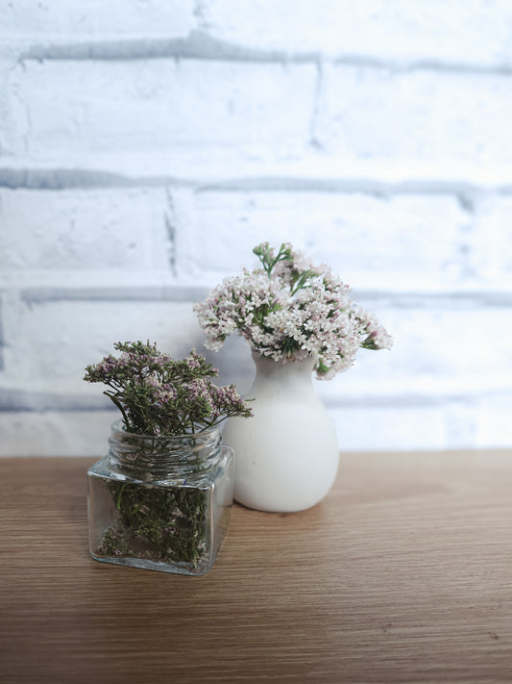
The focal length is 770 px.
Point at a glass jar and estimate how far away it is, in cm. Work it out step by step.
Position in the image: (160, 501)
Endpoints: (89, 544), (233, 459)
Span in pixels = sqrt((233 - 89)^2 + (544 - 459)^2) = 167 px
True span ≈ 8.4 cm
Depth = focal length * true span / span in pixels = 770 * 8.4 / 167 = 38.7 cm
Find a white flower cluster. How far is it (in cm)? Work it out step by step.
Position in the image: (292, 314)
Endpoints: (209, 292), (392, 341)
Span in pixels = sqrt((392 - 209)^2 + (341 - 292)^2) = 189 px
True span ≈ 10.3 cm
Depth = focal length * true span / span in pixels = 770 * 10.3 / 189 = 42.0 cm
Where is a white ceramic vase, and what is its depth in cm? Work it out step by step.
Position in the image: (282, 441)
Endpoints: (282, 510), (284, 364)
Span in pixels = sqrt((284 - 282)^2 + (510 - 364)^2) = 146 px
True span ≈ 8.4 cm
Depth = focal length * true span / span in pixels = 770 * 8.4 / 146 = 44.3 cm
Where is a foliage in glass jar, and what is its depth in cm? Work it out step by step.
Position in the image: (158, 449)
Endpoints: (155, 343), (157, 567)
Span in pixels = sqrt((157 - 155)^2 + (567 - 343)^2) = 224 px
True span ≈ 11.2 cm
Depth = focal length * true span / span in pixels = 770 * 11.2 / 224 = 38.5 cm
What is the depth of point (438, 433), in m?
0.57
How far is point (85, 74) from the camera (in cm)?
49.9
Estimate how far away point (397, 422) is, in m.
0.57
